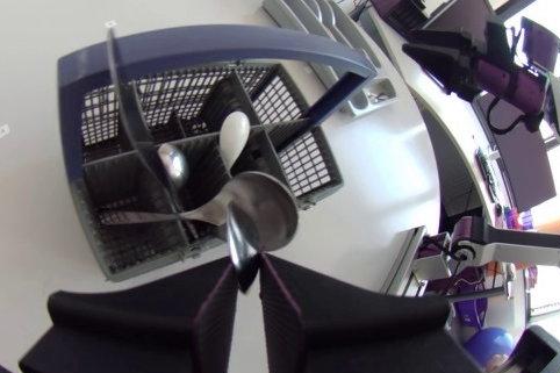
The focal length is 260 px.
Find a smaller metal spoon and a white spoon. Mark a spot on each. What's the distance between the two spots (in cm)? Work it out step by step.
Smaller metal spoon: pixel (172, 164), depth ≈ 17.8 cm
White spoon: pixel (234, 130), depth ≈ 19.2 cm
Offset across the image ≈ 5.0 cm
Depth offset = 19.2 − 17.8 = 1.4 cm
Distance = √(offset across the image² + depth offset²) = √(5.0² + 1.4²) = 5.2 cm
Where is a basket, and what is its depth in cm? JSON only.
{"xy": [137, 250], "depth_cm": 24.1}
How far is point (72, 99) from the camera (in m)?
0.079
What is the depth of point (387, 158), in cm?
51.6
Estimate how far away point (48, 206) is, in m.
0.219
